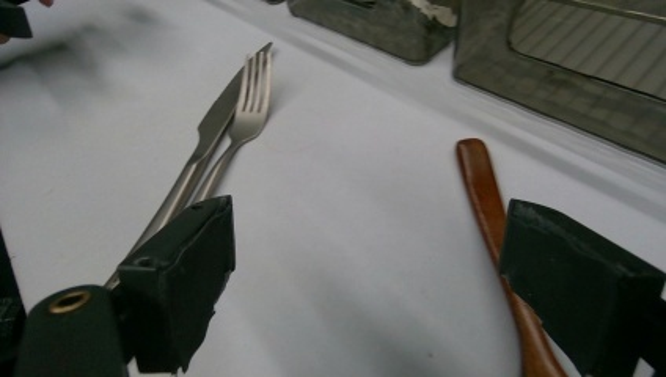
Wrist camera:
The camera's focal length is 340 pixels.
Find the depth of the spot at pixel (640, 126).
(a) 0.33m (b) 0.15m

b

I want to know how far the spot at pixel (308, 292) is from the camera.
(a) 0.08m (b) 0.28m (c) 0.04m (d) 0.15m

d

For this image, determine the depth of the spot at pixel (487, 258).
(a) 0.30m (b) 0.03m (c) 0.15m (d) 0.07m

c

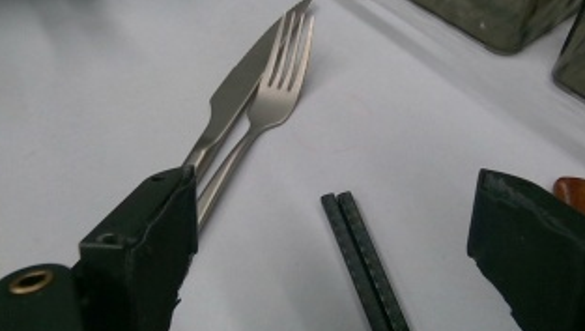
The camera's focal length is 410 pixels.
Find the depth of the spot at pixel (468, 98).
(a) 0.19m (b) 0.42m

a

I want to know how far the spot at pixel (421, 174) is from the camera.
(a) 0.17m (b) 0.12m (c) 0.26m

a

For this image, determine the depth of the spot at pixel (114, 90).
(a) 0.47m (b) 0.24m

b

